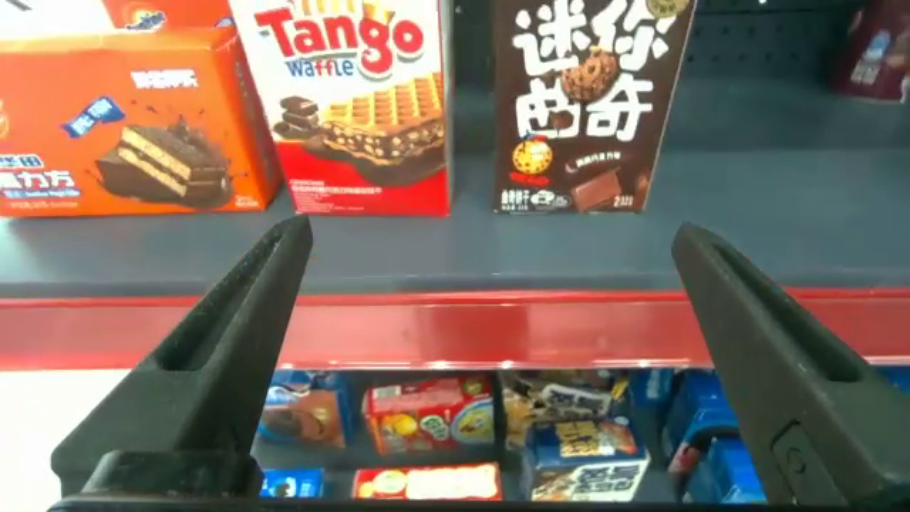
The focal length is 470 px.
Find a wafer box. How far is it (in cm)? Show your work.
Pixel: (346, 54)
Opposite edges: (266, 108), (444, 108)
Apparent size = 444 - 266 = 178 px
Real size: about 8.7 cm
Depth = focal length * real size / apparent size = 470 * 8.7 / 178 = 23.0 cm
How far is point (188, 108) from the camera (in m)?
0.235
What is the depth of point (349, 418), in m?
0.551
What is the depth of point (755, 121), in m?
0.365
